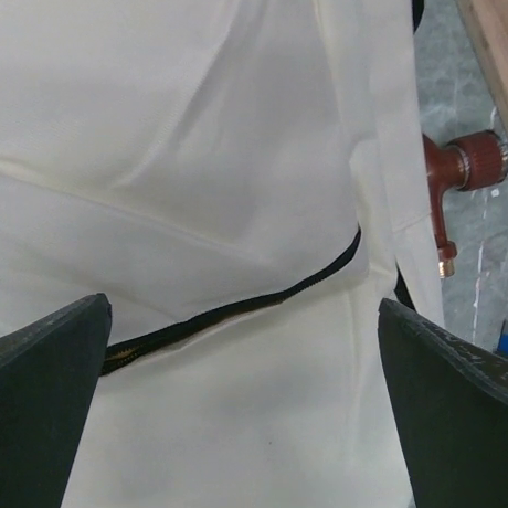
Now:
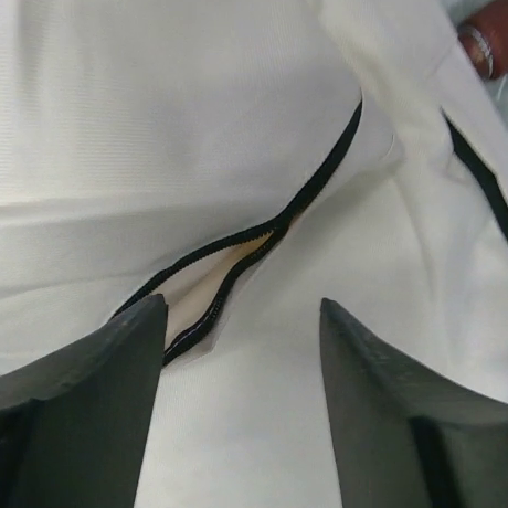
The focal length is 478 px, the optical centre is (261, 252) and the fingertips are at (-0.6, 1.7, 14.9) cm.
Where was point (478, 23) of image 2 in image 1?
[464, 145]
